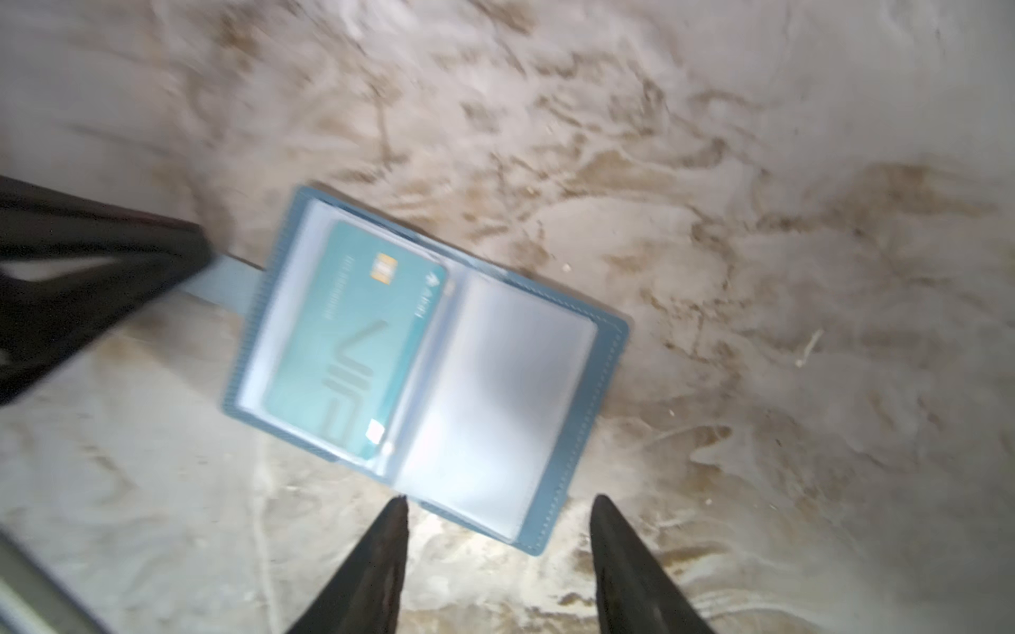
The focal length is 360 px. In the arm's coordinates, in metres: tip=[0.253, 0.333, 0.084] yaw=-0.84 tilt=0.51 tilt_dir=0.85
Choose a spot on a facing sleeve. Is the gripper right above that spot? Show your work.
Facing sleeve: pixel (495, 395)
Where the gripper would land: (511, 446)
Error right in the picture ≈ -0.007 m
Error up in the picture ≈ 0.020 m
Picture right, in the arm's axes = (cos(yaw), sin(yaw)) = (cos(-0.84), sin(-0.84)) = (0.667, -0.745)
Picture up, in the arm's axes = (-sin(yaw), cos(yaw)) = (0.745, 0.667)
Move = error right * picture right + error up * picture up = -0.007 * (0.667, -0.745) + 0.020 * (0.745, 0.667) = (0.010, 0.019) m
Target = tip + move = (0.253, 0.333) + (0.010, 0.019) = (0.263, 0.352) m
Distance to move = sqrt(0.010^2 + 0.019^2) = 0.021 m
Lined up (within 0.02 m)? 0.021 >= 0.02, so no
